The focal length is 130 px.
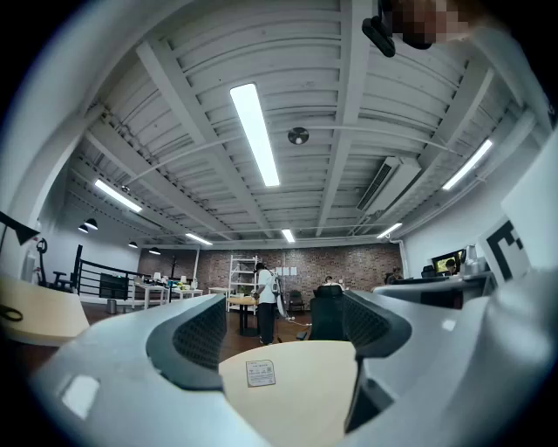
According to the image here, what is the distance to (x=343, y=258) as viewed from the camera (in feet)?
14.475

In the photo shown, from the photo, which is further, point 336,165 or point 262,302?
point 262,302

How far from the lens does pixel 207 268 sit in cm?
487.2

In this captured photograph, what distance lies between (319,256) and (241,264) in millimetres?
2854

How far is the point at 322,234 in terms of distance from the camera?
183.07 inches

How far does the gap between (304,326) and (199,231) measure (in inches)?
189.75

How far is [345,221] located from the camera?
3849mm

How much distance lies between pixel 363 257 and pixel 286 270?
9.269 feet

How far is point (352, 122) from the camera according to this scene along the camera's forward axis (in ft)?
3.466

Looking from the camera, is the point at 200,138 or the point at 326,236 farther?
the point at 326,236

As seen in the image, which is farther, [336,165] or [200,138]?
[336,165]

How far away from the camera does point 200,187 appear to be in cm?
238.6

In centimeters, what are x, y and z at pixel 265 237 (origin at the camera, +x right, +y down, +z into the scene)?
(-68.7, 34.1, 495.0)

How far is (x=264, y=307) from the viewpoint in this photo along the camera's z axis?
2019 mm

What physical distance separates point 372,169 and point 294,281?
3.931 metres

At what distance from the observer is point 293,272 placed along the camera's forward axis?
175.98 inches

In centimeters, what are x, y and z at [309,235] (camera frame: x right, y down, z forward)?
(92.4, 26.3, 473.1)

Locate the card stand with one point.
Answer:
[261,372]
